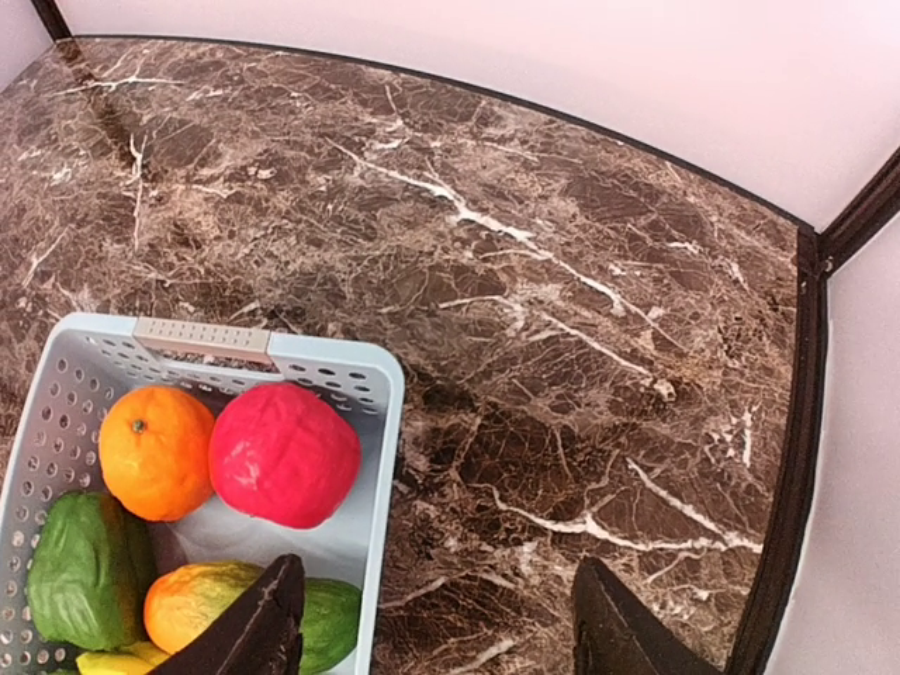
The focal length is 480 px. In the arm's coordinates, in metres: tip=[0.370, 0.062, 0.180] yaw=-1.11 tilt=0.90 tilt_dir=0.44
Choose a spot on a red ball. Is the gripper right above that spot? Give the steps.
Red ball: at (286, 457)
Where the gripper would land: (434, 567)
Gap right in the picture ≈ -0.064 m
Gap up in the picture ≈ 0.046 m
Picture right, in the arm's axes = (cos(yaw), sin(yaw)) = (cos(-1.11), sin(-1.11)) = (0.445, -0.896)
Picture up, in the arm's axes = (-sin(yaw), cos(yaw)) = (0.896, 0.445)
Move = gap right × picture right + gap up × picture up = -0.064 × (0.445, -0.896) + 0.046 × (0.896, 0.445) = (0.013, 0.078) m
New position = tip + move = (0.370, 0.062) + (0.013, 0.078) = (0.383, 0.140) m
Length of the move = √(0.013² + 0.078²) = 0.079 m
Lined up (within 0.02 m)? 0.079 ≥ 0.02, so no
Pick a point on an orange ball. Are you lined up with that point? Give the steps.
Orange ball: at (158, 428)
Where the gripper would land: (434, 567)
Gap right in the picture ≈ -0.141 m
Gap up in the picture ≈ 0.059 m
Picture right, in the arm's axes = (cos(yaw), sin(yaw)) = (cos(-1.11), sin(-1.11)) = (0.445, -0.896)
Picture up, in the arm's axes = (-sin(yaw), cos(yaw)) = (0.896, 0.445)
Move = gap right × picture right + gap up × picture up = -0.141 × (0.445, -0.896) + 0.059 × (0.896, 0.445) = (-0.010, 0.153) m
New position = tip + move = (0.370, 0.062) + (-0.010, 0.153) = (0.360, 0.215) m
Length of the move = √((-0.010)² + 0.153²) = 0.153 m
Lined up (within 0.02 m)? 0.153 ≥ 0.02, so no
